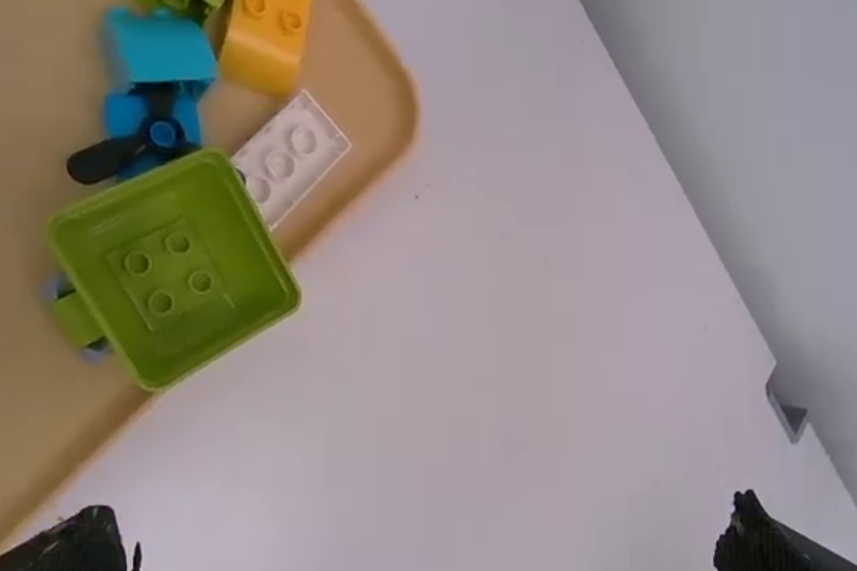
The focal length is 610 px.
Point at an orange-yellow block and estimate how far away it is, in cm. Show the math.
Location: (269, 16)
Endpoints: (230, 11), (308, 27)
Span in the image = √((308 − 230)² + (27 − 11)²) = 80 px
True span ≈ 3.2 cm
Distance from the camera = focal length × true span / span in the image = 610 × 3.2 / 80 = 24.4 cm
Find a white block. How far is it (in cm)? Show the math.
Location: (293, 158)
Endpoints: (260, 131), (315, 186)
Span in the image = √((315 − 260)² + (186 − 131)²) = 78 px
True span ≈ 3.3 cm
Distance from the camera = focal length × true span / span in the image = 610 × 3.3 / 78 = 25.8 cm
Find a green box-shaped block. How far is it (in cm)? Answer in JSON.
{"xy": [175, 268], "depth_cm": 22.5}
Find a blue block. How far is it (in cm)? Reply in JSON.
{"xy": [157, 52], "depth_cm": 22.0}
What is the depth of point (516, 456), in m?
0.343
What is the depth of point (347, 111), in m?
0.291
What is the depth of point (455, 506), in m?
0.320
